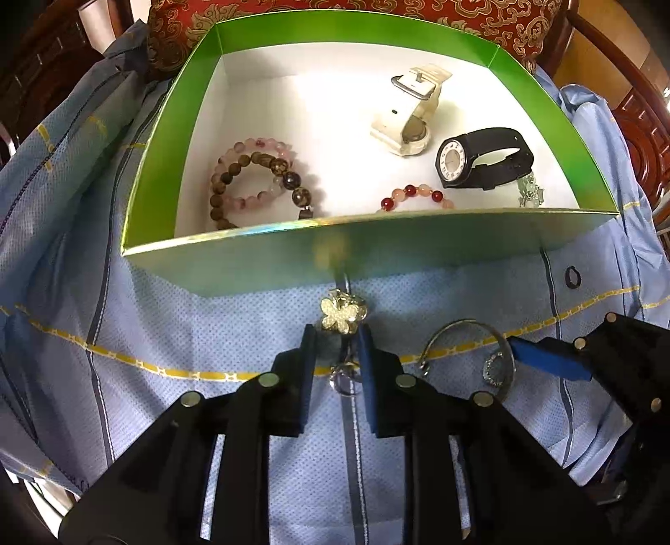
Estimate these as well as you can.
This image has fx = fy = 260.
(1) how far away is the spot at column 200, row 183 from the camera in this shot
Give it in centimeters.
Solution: The camera is 13.3 cm from the spot at column 200, row 183.
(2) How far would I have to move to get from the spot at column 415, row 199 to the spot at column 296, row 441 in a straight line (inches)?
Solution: Approximately 6.2 in.
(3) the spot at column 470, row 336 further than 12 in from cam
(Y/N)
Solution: N.
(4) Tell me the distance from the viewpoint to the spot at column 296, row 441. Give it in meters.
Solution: The depth is 0.109 m.
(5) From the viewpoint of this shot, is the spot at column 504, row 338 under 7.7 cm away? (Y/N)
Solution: N.
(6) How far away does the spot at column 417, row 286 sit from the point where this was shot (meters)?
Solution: The depth is 0.142 m.
